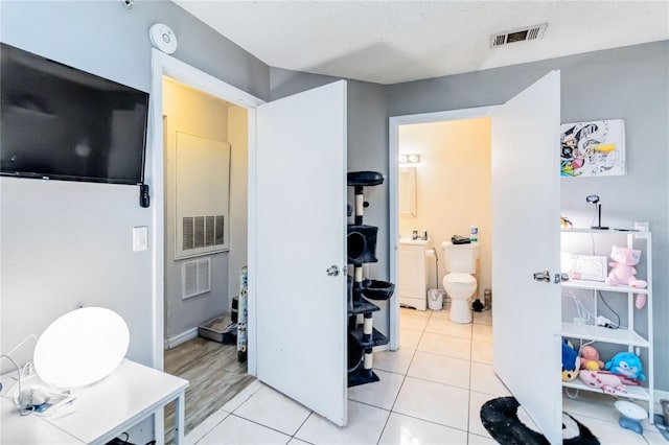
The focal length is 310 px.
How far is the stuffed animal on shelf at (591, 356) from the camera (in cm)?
209.8
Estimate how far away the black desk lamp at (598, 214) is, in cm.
210.0
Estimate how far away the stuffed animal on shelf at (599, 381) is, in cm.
192.6
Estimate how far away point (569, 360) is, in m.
2.010
